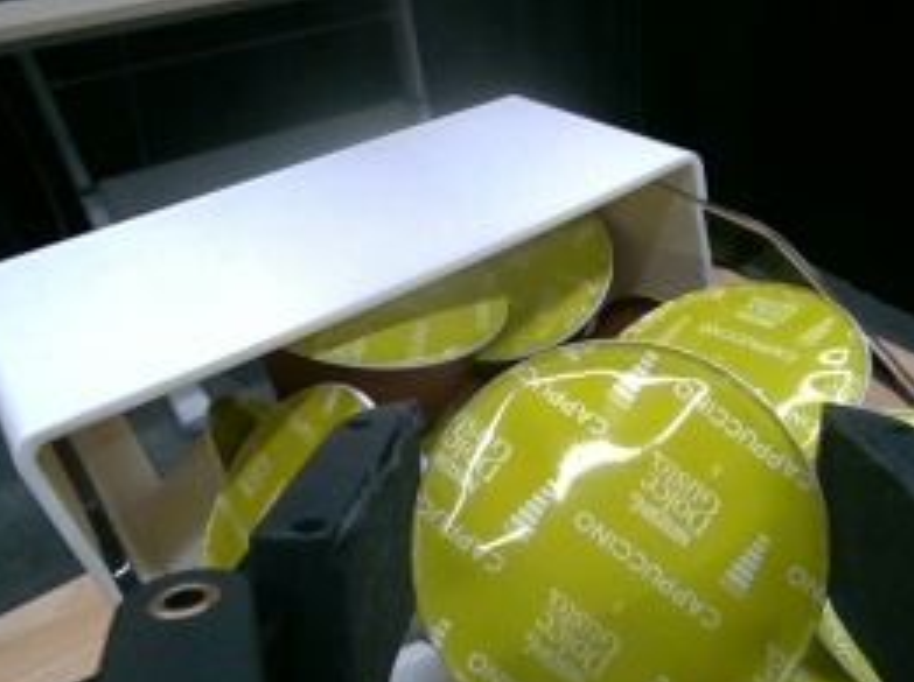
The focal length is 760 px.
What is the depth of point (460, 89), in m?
2.019
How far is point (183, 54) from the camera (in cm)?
156.5
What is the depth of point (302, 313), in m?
0.123
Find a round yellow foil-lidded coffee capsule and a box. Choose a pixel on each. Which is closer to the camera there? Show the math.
Round yellow foil-lidded coffee capsule: pixel (621, 515), depth ≈ 8.6 cm
Box: pixel (141, 306), depth ≈ 12.8 cm
Comparison: 8.6 < 12.8
Closer to the camera: round yellow foil-lidded coffee capsule
